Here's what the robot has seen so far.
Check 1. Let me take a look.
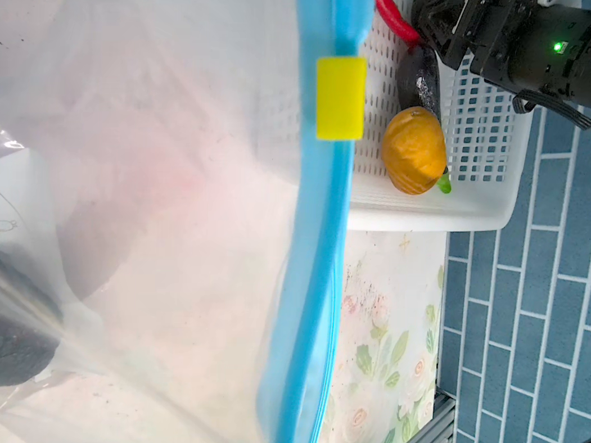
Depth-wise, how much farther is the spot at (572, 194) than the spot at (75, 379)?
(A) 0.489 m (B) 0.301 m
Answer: (B)
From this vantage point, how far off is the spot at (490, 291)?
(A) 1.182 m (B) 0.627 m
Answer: (B)
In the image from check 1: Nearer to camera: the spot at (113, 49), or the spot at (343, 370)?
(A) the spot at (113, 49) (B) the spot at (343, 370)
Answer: (A)
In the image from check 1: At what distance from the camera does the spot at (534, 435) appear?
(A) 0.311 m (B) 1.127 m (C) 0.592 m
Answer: (C)
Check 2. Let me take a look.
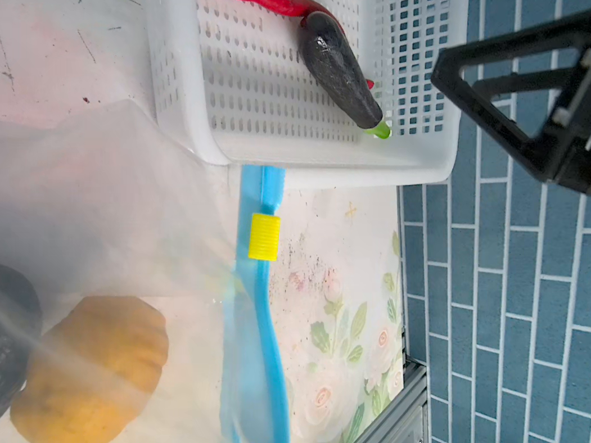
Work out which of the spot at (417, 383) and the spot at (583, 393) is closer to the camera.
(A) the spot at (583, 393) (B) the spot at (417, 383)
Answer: (A)
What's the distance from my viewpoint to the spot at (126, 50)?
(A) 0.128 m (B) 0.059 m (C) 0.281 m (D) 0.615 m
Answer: (C)
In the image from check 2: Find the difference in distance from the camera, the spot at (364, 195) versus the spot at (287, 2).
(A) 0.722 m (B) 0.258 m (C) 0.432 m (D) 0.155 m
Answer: (D)
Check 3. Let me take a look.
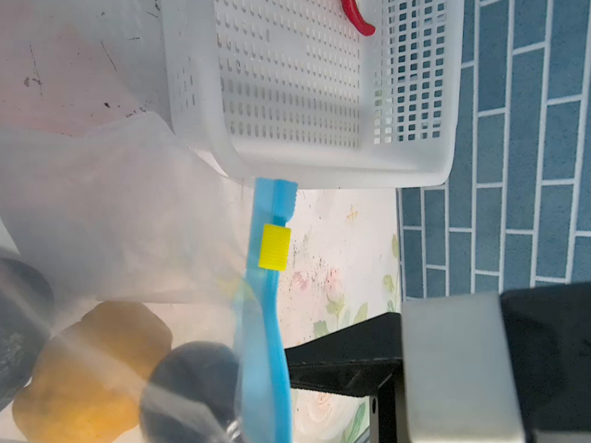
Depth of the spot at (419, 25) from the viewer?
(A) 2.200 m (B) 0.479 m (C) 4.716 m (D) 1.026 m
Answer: (B)
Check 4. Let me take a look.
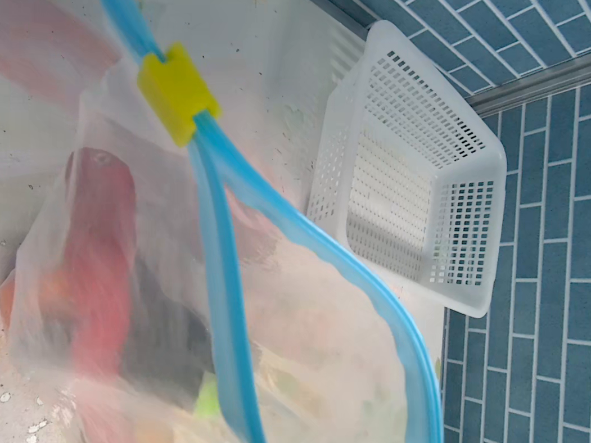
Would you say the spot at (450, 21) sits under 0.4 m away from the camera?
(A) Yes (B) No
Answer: (B)
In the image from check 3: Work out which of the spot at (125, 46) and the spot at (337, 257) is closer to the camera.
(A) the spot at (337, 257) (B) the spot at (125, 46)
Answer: (B)
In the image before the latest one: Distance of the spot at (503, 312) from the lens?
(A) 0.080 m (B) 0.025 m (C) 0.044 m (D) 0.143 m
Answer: (A)
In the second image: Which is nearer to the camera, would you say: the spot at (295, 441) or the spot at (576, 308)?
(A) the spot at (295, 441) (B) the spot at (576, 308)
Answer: (A)
